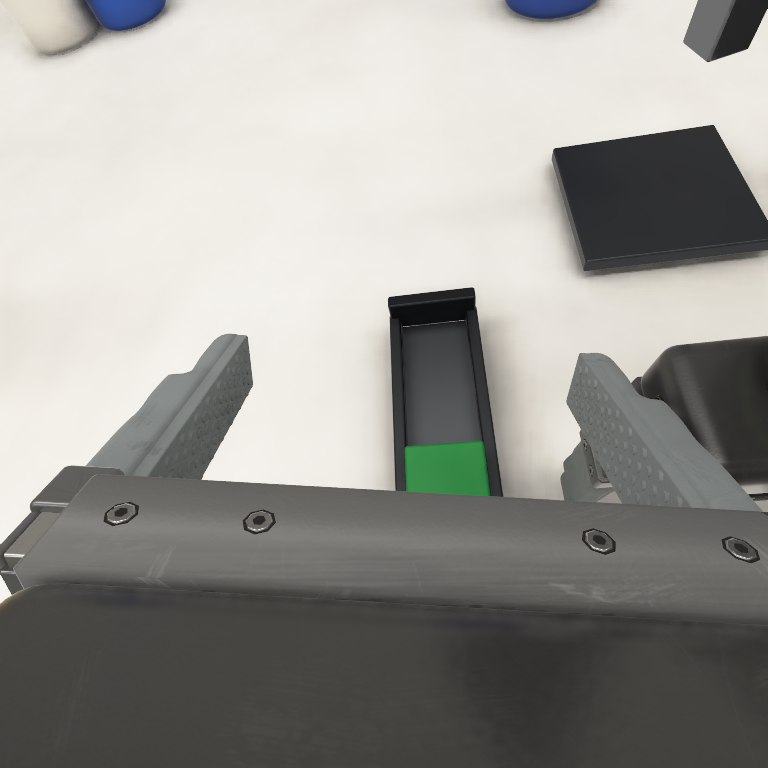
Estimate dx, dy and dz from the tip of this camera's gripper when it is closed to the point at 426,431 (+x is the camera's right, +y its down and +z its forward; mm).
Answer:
(19, 36, 147)

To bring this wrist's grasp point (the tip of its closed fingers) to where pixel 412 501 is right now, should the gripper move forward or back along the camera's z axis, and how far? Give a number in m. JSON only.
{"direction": "back", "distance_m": 0.088}

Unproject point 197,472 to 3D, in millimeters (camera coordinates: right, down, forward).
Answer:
(-48, 23, 123)

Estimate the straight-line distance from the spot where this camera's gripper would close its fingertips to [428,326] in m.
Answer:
0.191

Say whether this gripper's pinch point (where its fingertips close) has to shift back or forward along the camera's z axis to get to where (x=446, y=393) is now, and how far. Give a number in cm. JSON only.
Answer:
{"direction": "forward", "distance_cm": 15.8}

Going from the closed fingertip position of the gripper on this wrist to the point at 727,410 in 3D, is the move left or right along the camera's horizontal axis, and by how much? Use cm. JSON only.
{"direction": "right", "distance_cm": 9.5}

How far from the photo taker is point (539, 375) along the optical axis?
1.083 feet

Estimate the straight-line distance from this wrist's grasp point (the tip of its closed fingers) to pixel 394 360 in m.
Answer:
0.157

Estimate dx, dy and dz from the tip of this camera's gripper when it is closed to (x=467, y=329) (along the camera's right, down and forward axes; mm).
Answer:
(49, -33, 165)

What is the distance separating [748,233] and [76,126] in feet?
2.340

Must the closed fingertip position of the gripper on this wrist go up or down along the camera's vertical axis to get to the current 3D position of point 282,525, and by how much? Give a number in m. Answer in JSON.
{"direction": "down", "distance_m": 0.026}

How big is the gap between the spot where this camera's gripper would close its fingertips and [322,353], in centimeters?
21.2

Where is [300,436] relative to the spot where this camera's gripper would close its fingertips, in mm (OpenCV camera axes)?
(-69, 43, 173)

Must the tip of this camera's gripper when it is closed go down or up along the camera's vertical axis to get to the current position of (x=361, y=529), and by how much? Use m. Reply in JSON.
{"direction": "down", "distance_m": 0.027}

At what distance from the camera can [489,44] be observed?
52.5cm

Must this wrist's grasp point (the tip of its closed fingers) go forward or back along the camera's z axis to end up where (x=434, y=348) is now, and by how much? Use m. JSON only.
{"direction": "forward", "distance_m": 0.176}

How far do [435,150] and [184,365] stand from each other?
0.308 m

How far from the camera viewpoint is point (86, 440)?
1.192ft

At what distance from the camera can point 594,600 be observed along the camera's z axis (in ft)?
0.201

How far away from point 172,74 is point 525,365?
595mm
